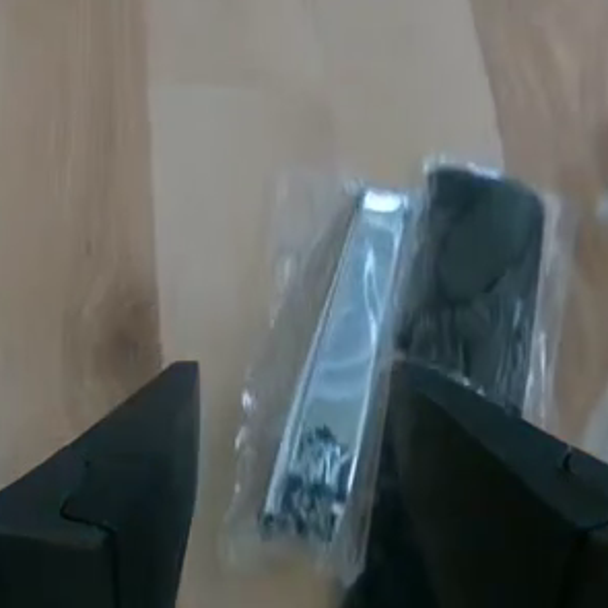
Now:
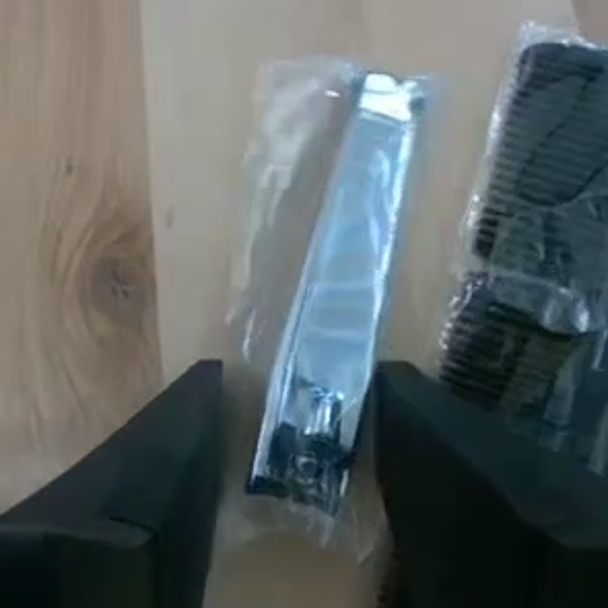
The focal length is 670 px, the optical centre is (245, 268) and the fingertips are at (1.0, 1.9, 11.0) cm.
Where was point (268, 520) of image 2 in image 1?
[272, 547]
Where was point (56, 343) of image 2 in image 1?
[77, 399]
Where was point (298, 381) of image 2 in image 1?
[305, 439]
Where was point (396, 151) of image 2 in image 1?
[390, 252]
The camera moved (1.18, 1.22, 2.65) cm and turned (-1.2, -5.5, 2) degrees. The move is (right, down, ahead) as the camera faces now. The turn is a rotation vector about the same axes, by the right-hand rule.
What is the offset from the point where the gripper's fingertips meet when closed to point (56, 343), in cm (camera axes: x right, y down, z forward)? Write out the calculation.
Match in image 1: (77, 399)
Lens distortion: small
Corrected for the turn = (77, 399) rotated by (1.2, 5.5, -2) degrees = (149, 387)
Shift in x = 149 - 56 = 93 px
Pixels from centre = 149 - 245 = -96 px
Depth = (focal length · move right - pixels from centre · move ahead) / shift = (670 · 1.18 - (-96) · 2.65) / 93 = (790.6 - (-254.4)) / 93 = 1045 / 93 = 11.2 cm
Right of the camera = (x - centre x) · depth / focal length = (56 - 245) · 11.2 / 670 = -3.2 cm
Down from the camera = (y - centre y) · depth / focal length = (343 - 268) · 11.2 / 670 = 1.3 cm
From the fingertips = (right, down, depth) - fingertips = (-3.2, 1.3, 11.2) - (1.0, 1.9, 11.0) = (-4.2, -0.6, 0.2) cm
Between the fingers? maybe
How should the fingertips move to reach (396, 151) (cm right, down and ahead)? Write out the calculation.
Match in image 1: (390, 252)
Lens distortion: small
Corrected for the turn = (390, 252) rotated by (1.2, 5.5, -2) degrees = (458, 231)
Shift in y = 231 - 151 = 80 px
Pixels from centre = 231 - 268 = -37 px
Depth = (focal length · move down - pixels from centre · move ahead) / shift = (670 · 1.22 - (-37) · 2.65) / 80 = (817.4 - (-98.05)) / 80 = 915.45 / 80 = 11.4 cm
Right of the camera = (x - centre x) · depth / focal length = (396 - 245) · 11.4 / 670 = 2.6 cm
Down from the camera = (y - centre y) · depth / focal length = (151 - 268) · 11.4 / 670 = -2.0 cm
From the fingertips = (right, down, depth) - fingertips = (2.6, -2.0, 11.4) - (1.0, 1.9, 11.0) = (1.6, -3.9, 0.4) cm
Between the fingers? no
